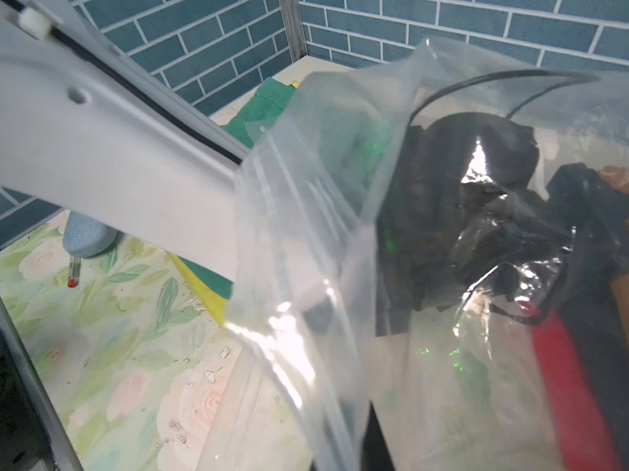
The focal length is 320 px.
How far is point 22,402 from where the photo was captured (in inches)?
14.25

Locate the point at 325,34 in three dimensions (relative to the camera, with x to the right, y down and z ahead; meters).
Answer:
(0.031, -0.450, 0.750)

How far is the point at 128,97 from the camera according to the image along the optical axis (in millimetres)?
126

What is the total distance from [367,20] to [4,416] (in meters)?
0.791

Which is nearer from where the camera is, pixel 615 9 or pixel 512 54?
pixel 615 9

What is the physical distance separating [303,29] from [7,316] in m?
0.765

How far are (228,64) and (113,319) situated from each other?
54.6 centimetres

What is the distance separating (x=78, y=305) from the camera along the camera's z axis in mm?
438

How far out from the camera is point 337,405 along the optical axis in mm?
86

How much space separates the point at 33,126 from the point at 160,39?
60.5cm

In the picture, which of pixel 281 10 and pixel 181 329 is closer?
pixel 181 329

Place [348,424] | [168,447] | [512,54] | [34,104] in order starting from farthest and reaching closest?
1. [512,54]
2. [168,447]
3. [34,104]
4. [348,424]

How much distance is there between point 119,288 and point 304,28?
68.6cm

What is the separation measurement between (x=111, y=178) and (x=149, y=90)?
3.7cm

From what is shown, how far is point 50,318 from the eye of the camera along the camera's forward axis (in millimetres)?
433

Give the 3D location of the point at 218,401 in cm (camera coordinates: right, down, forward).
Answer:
(-9.4, 15.5, 33.0)

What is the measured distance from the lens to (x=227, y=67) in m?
0.718

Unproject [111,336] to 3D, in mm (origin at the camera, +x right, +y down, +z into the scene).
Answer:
(-238, 111, 400)

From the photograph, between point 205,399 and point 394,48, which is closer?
point 205,399

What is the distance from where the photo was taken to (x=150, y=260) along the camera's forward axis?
18.18 inches

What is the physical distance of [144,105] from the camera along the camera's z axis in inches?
5.11

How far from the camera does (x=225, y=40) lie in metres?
0.690

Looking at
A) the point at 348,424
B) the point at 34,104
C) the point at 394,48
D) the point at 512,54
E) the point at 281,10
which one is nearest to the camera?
the point at 348,424
